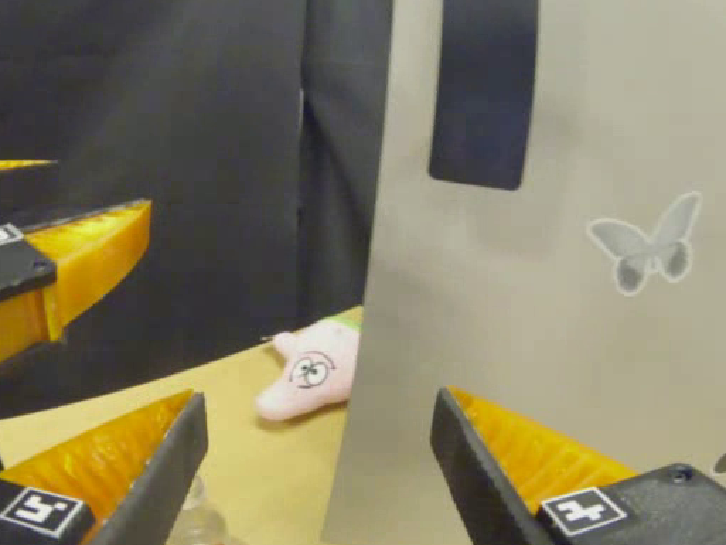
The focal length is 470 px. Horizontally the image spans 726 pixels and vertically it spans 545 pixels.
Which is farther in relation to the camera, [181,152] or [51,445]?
[181,152]

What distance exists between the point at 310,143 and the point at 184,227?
35.5 cm

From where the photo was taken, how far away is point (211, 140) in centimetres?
84.3

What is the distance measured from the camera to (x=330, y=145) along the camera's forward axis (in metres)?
0.96

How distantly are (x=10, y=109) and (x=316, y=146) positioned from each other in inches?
26.12

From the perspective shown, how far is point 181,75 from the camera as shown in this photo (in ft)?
2.48

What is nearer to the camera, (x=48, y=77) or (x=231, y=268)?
(x=48, y=77)

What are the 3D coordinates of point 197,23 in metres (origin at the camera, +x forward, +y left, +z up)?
(0.731, 0.321, 0.560)

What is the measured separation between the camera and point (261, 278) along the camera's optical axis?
1033 millimetres

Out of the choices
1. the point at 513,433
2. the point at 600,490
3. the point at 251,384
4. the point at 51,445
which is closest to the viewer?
the point at 600,490

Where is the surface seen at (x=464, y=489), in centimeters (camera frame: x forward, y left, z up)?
(11.4, -3.0, -7.0)

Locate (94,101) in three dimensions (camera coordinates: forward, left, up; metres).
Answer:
(0.671, 0.492, 0.351)

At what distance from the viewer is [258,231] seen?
38.82 inches

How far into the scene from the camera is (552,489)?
0.296ft

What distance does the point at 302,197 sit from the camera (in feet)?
3.43

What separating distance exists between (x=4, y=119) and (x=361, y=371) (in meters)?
0.83

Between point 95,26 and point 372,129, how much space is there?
24.30 inches

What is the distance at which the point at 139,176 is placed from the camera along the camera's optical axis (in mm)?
773

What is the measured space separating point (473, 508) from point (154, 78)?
2.942 feet

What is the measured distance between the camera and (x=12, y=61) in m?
0.57

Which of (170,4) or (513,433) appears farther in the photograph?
(170,4)

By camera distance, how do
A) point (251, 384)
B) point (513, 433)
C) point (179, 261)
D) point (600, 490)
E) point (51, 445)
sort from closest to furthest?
point (600, 490) < point (513, 433) < point (51, 445) < point (251, 384) < point (179, 261)

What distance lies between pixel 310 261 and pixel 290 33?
2.006ft
